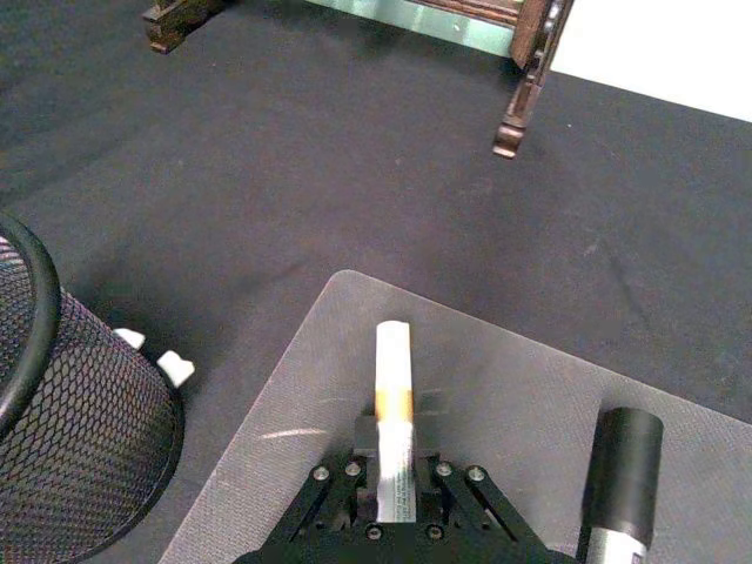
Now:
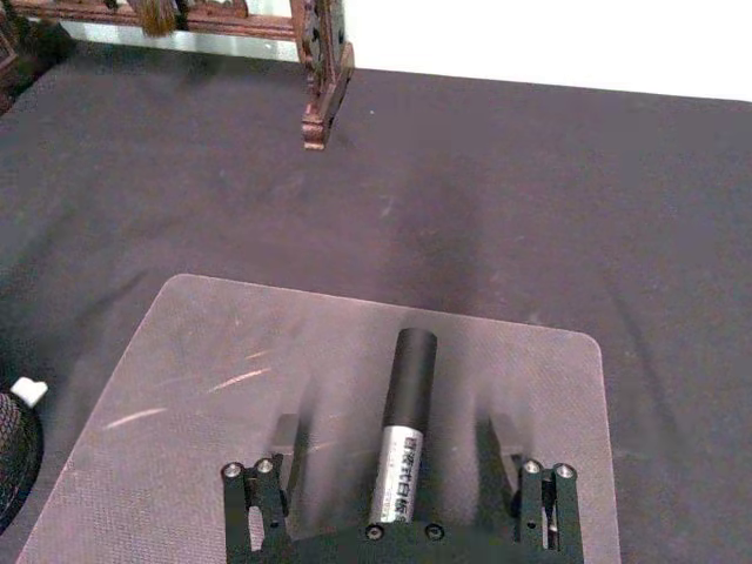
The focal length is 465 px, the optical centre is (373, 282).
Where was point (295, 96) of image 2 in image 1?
[484, 90]
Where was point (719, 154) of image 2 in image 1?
out of view
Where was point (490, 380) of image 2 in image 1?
[715, 490]
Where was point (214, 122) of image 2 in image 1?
[391, 102]
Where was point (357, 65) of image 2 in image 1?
[556, 67]
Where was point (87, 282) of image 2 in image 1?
[245, 256]
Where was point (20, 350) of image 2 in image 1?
[169, 318]
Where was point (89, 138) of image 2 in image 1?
[256, 93]
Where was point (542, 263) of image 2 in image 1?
out of view
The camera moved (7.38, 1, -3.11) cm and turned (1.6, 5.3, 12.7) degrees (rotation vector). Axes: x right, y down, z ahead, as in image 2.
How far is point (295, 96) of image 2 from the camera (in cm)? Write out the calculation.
In image 1: (484, 90)
Lens distortion: small
Corrected for the turn = (484, 90) rotated by (-1.6, -5.3, -12.7) degrees = (397, 93)
Disparity in x = 397 - 295 = 102 px
Pixels from centre = 397 - 373 = 24 px
Depth = (focal length * move right - pixels from centre * move ahead) / disparity = (465 * 7.38 - 24 * (-3.11)) / 102 = (3431.7 - (-74.64)) / 102 = 3506.34 / 102 = 34.4 cm
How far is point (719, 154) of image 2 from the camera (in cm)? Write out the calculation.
In image 1: out of view, so can't triangulate
Depth ~ 29.0 cm
